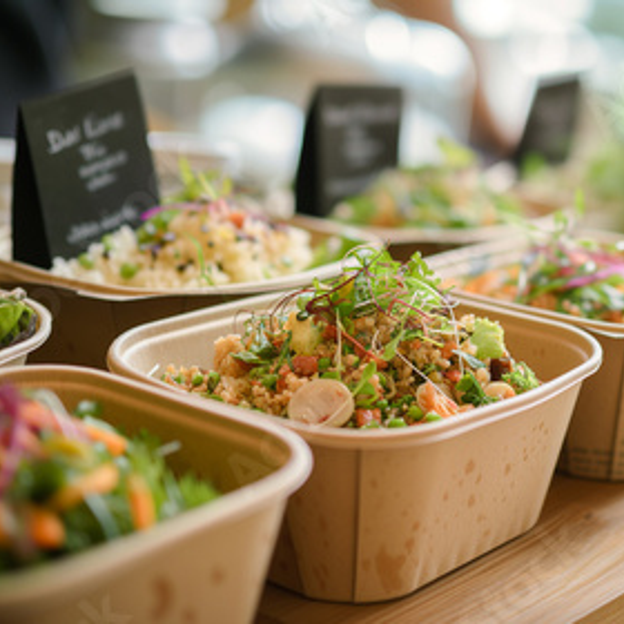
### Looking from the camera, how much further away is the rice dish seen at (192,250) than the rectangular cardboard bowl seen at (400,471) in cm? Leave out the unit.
17.4

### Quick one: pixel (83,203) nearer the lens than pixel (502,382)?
No

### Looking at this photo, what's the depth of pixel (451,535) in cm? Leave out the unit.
52.2

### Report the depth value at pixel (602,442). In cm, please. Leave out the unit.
61.4

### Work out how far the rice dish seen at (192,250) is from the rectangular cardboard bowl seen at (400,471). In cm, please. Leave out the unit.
21.1

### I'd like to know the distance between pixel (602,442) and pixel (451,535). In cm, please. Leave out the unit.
11.6

